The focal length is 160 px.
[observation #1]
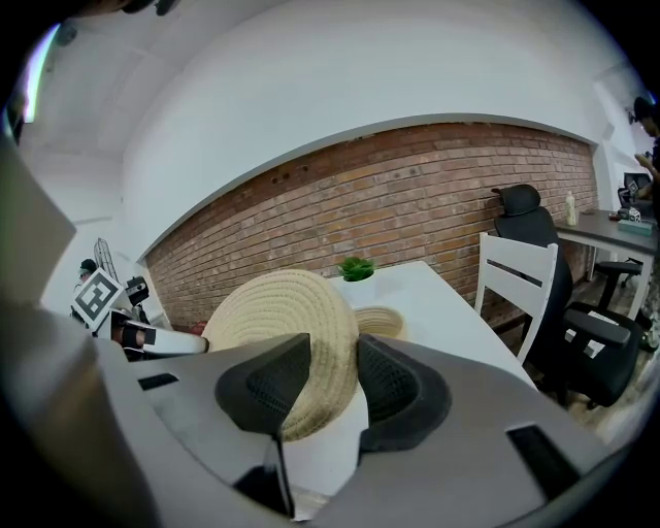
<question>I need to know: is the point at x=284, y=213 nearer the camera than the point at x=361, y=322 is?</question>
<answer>No.</answer>
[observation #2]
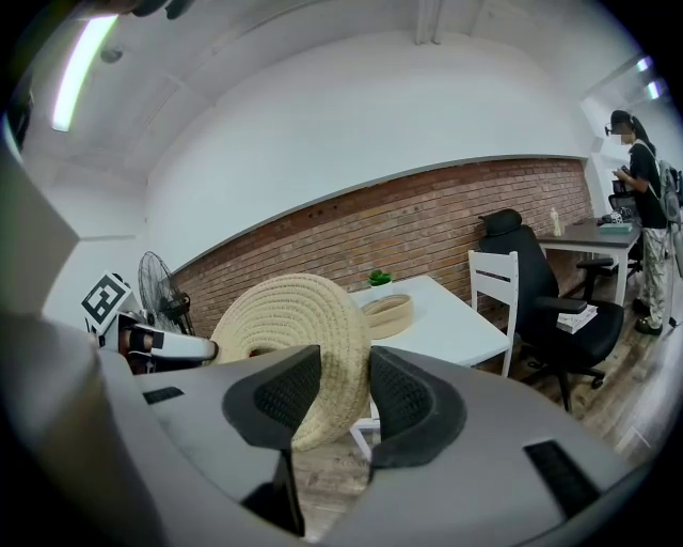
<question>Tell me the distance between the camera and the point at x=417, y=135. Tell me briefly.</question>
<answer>813 millimetres, roughly.</answer>
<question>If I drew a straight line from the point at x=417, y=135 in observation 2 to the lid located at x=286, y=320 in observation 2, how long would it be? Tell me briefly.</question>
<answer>It's about 1247 millimetres.</answer>
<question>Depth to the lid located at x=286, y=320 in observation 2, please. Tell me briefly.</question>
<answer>It's 132 millimetres away.</answer>
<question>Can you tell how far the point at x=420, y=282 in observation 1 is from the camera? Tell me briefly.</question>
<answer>It's roughly 538 millimetres from the lens.</answer>
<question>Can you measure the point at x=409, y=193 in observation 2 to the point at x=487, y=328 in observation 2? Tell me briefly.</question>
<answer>It's about 962 millimetres.</answer>
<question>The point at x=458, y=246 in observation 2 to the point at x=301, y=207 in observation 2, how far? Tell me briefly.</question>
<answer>About 1133 millimetres.</answer>
